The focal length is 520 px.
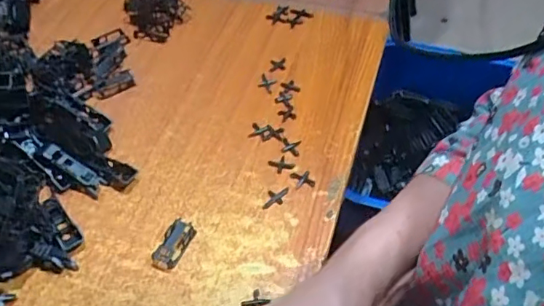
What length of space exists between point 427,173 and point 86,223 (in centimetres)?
28.3

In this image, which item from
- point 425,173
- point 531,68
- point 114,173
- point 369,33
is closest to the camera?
point 531,68

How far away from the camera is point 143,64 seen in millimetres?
569

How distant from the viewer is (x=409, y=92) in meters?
1.149

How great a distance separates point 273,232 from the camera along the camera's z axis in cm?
44.0

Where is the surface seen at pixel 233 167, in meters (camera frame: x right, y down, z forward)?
(-0.036, 0.014, 0.482)

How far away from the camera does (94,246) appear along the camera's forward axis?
1.422 feet

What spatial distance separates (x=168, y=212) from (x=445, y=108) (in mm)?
850

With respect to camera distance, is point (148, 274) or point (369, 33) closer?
point (148, 274)

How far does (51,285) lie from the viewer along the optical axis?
16.31 inches

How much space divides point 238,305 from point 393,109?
822 mm

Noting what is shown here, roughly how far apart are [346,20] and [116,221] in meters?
0.357

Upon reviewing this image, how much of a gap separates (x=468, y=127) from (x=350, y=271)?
171mm

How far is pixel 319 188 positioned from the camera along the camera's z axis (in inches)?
18.37

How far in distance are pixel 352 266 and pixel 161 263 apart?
174mm

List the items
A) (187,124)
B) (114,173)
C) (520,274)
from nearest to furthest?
(520,274) → (114,173) → (187,124)

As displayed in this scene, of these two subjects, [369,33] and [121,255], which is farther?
[369,33]

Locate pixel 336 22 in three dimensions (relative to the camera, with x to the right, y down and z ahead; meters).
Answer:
(0.077, -0.156, 0.624)

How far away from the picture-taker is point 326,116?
20.67 inches

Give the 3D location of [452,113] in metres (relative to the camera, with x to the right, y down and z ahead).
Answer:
(0.388, -0.085, 1.128)

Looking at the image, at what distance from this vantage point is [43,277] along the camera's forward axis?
418 mm

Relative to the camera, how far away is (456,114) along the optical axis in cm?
112.5

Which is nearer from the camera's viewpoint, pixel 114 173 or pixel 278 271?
pixel 278 271
